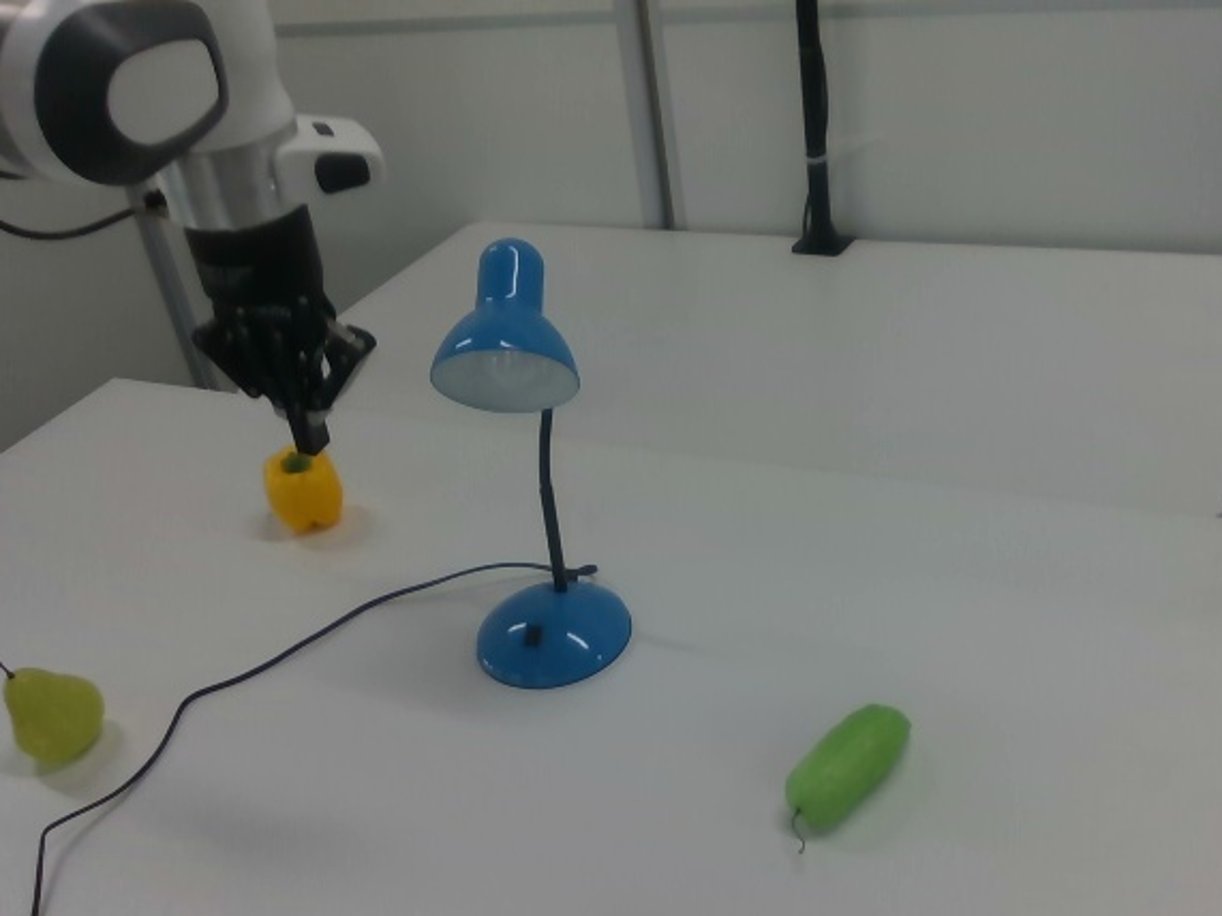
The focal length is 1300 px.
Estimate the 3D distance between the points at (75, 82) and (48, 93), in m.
0.01
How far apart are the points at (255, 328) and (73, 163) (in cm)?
20.2
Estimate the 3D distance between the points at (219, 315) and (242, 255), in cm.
8.2
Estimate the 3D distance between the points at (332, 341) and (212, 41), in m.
0.20
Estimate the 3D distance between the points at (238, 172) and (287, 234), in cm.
5.3
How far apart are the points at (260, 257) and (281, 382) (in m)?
0.11
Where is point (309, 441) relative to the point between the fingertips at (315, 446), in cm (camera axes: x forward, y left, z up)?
-1.7, 0.0, 0.2
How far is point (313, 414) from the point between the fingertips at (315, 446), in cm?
3.6
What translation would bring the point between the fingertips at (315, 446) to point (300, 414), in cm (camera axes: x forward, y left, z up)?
-3.1, 0.2, 2.0
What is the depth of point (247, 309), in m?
0.80
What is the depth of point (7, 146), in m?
0.65
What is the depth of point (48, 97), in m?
0.62
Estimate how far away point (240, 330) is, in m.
0.83
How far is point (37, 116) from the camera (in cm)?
62.7
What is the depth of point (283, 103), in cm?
75.8
